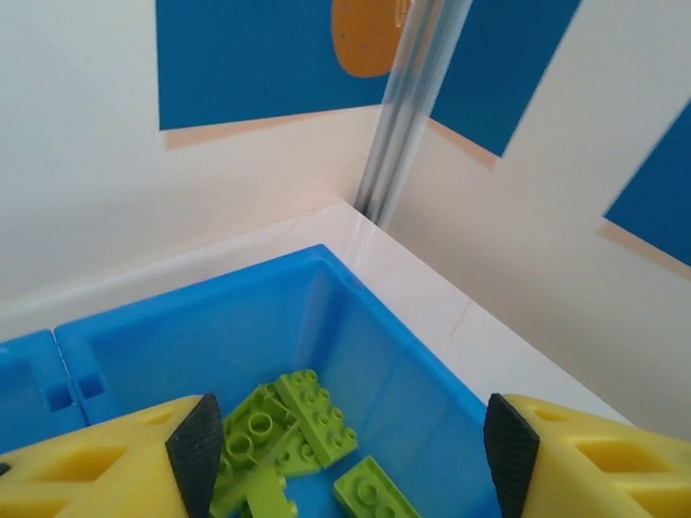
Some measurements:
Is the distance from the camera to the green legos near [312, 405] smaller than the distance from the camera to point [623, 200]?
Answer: yes
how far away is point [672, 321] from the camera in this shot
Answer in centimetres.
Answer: Estimated at 36.7 centimetres.
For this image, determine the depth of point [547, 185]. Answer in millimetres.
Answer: 409 millimetres or so.
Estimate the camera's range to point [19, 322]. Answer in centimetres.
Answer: Point [19, 322] sits about 30.4 centimetres away.
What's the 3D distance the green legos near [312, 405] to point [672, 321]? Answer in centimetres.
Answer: About 32.2 centimetres, straight-line.
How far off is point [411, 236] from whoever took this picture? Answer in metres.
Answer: Roughly 0.542 metres from the viewpoint.
